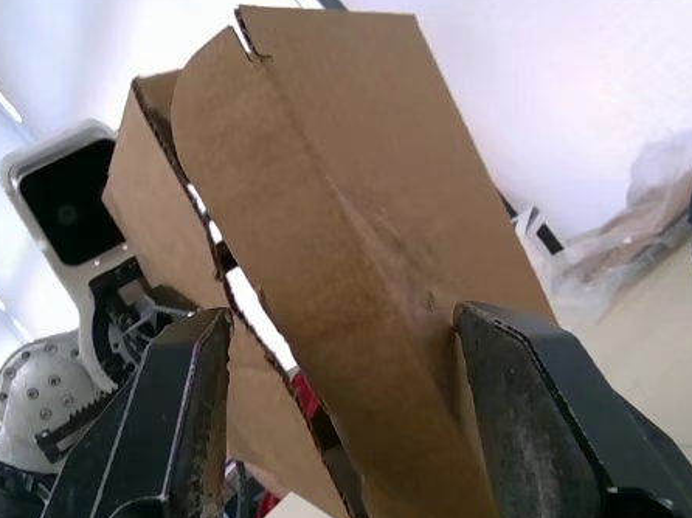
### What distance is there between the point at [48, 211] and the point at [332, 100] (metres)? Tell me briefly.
Roughly 0.167 metres in a straight line.

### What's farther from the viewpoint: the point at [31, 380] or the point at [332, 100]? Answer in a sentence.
The point at [31, 380] is the farther one.

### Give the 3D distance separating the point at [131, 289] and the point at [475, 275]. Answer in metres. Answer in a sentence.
The distance is about 0.154 metres.

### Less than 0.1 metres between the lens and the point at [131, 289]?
No.

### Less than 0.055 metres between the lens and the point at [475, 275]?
No.

